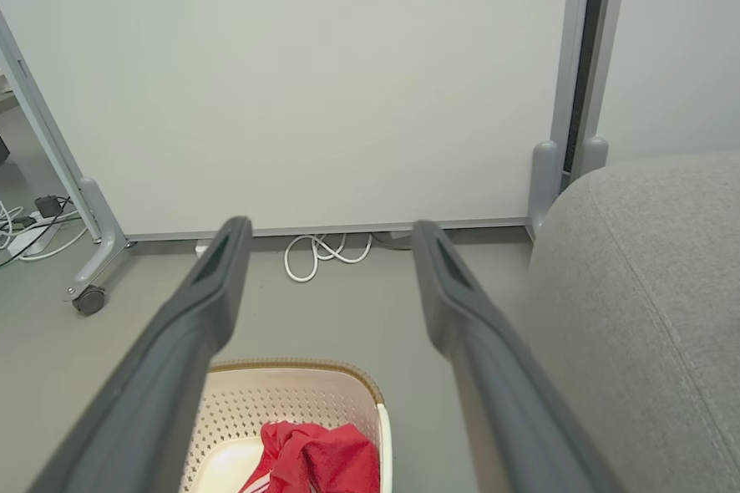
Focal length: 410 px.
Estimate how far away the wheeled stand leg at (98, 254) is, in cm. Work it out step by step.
Actual size ≈ 25.6 cm
Edges: (91, 314), (106, 200)
Apparent size = √((106 - 91)² + (314 - 200)²) = 115 px
Distance from the camera = focal length · actual size / apparent size = 410 · 25.6 / 115 = 91.3 cm
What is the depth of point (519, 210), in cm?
79.2
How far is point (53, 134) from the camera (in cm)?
85.3
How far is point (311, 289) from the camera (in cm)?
83.6
